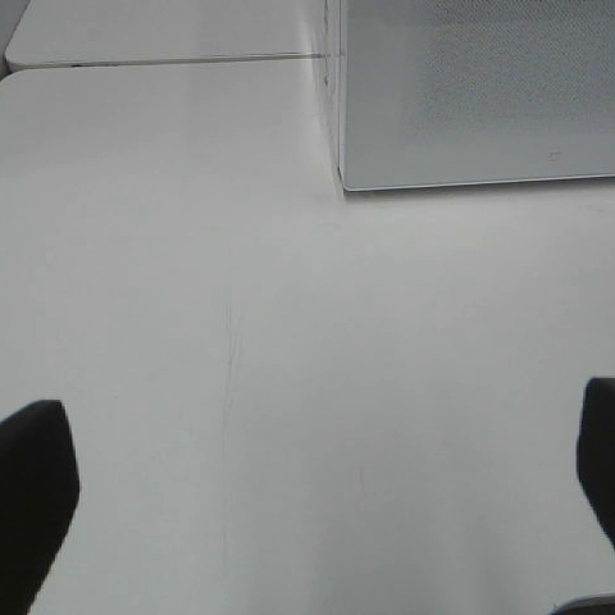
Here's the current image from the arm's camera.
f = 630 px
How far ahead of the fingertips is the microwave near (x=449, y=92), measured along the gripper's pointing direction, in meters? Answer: 0.384 meters
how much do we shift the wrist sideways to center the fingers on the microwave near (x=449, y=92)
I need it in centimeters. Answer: right 9.3 centimeters
